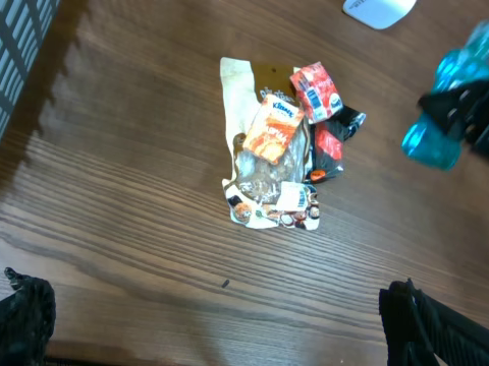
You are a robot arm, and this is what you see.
Query: When shrinking the frame from the left edge only, which survives the crop longest, the bottle near (x=467, y=66) or the packet near (x=317, y=95)?
A. the bottle
B. the packet
Result: A
Query: From the camera's view, a person staring at the packet near (x=317, y=95) hears 'look at the bottle near (x=467, y=66)'. Which way do they turn, left or right?
A. right
B. left
Result: A
